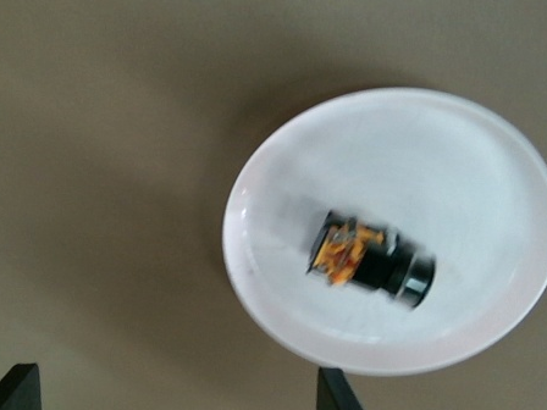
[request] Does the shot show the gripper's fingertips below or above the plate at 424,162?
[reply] In the shot, the gripper's fingertips are below the plate at 424,162.
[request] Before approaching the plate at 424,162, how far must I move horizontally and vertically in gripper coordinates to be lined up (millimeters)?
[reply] It's 129 millimeters to the right and 72 millimeters up in the gripper's frame.
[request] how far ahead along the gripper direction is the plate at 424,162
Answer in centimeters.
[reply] Approximately 10.7 centimeters.
